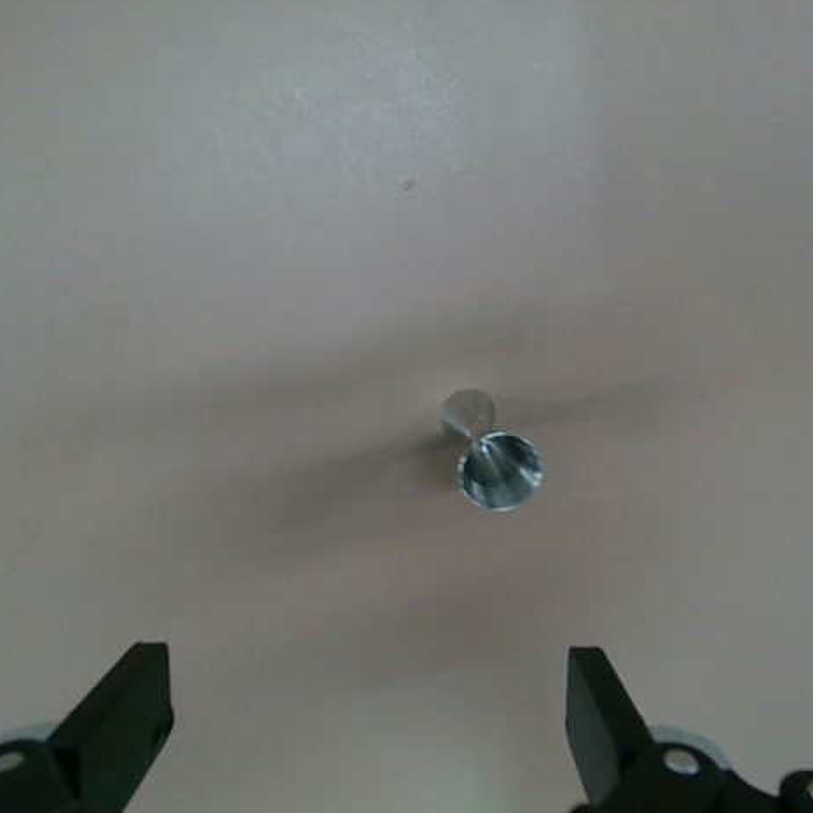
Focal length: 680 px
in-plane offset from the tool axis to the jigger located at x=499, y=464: Right: 60 millimetres / up: 4 millimetres
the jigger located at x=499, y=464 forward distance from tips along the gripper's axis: 237 millimetres
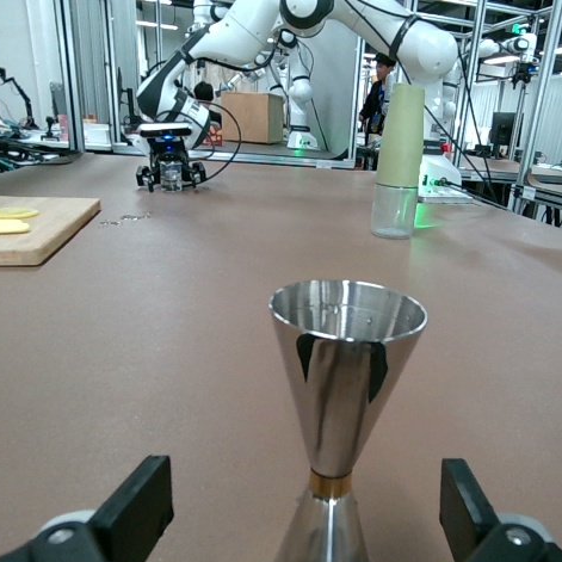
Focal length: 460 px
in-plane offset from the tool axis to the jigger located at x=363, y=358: Right: 17 millimetres / up: 49 millimetres
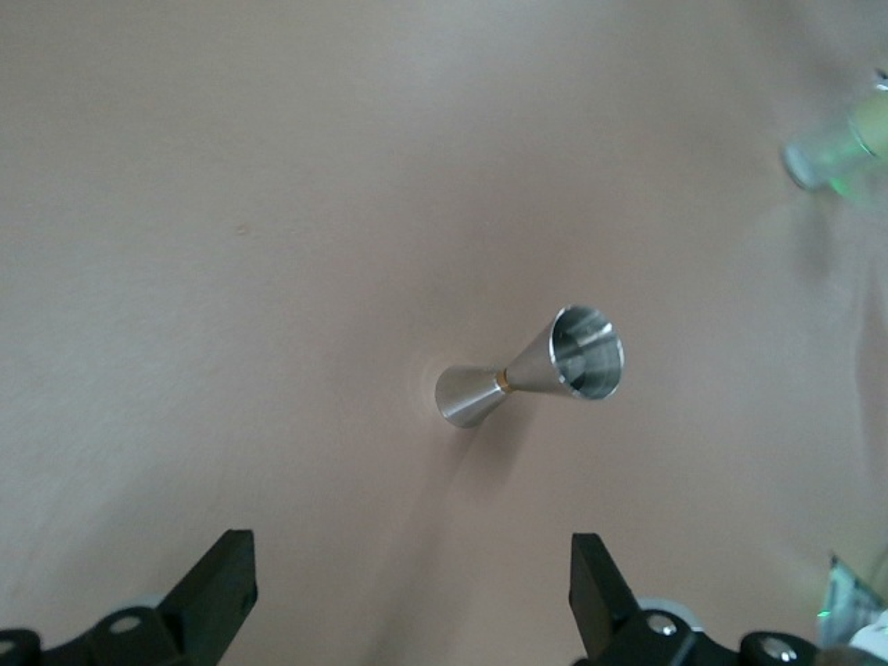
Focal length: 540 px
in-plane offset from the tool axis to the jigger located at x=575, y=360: Right: 76 millimetres / up: 41 millimetres
